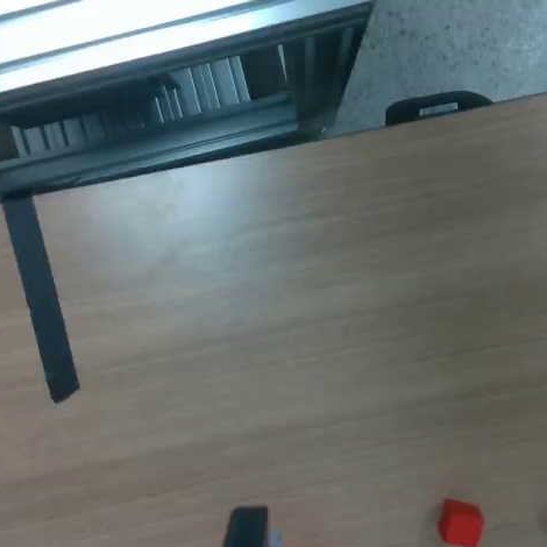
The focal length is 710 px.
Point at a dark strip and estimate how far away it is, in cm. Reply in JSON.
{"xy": [22, 220], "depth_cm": 53.7}
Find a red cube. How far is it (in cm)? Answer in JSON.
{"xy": [461, 520], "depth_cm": 54.1}
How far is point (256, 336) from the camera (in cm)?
55.0
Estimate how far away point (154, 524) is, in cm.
56.3
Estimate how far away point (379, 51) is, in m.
1.23
